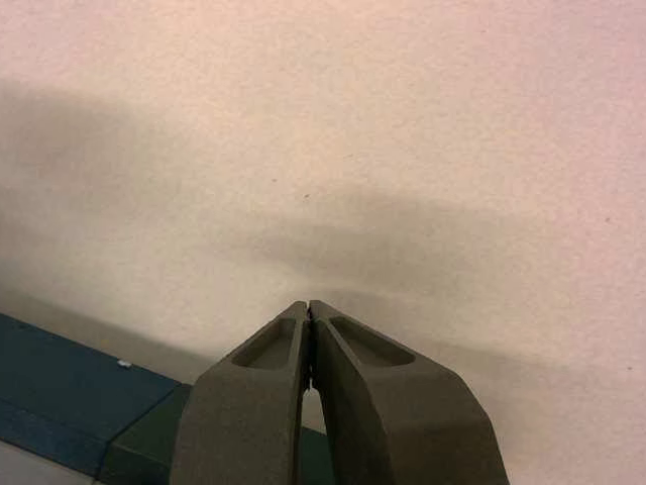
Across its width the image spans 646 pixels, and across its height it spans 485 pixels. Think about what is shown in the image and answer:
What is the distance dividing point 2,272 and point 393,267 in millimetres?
182

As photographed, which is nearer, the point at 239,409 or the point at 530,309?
the point at 239,409

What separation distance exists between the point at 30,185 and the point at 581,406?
26.7cm

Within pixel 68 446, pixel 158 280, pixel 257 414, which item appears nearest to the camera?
pixel 257 414

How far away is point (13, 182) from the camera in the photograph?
19.3cm

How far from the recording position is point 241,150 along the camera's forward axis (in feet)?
0.648

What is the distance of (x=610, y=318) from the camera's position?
0.641ft

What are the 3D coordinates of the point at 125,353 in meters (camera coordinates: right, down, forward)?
(-0.090, 0.050, 0.186)

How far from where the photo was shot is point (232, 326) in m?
0.189

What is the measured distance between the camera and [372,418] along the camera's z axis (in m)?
0.076

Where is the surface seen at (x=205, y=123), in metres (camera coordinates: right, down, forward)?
(-0.056, -0.056, 0.198)

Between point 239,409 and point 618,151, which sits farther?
point 618,151

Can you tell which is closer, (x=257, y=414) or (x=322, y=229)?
(x=257, y=414)

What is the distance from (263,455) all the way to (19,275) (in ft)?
0.591

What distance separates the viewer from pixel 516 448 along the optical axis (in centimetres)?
18.8

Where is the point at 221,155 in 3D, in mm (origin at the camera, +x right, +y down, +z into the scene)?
(-48, -41, 197)

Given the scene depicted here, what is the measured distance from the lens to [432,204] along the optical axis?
7.79 inches

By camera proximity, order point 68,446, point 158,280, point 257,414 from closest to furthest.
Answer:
point 257,414
point 68,446
point 158,280

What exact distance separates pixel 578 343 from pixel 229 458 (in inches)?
6.96

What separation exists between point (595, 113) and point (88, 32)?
243 millimetres

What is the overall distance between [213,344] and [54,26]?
17.6 centimetres

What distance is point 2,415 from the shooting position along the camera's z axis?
10.6 centimetres

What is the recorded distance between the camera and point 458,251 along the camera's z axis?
0.196m
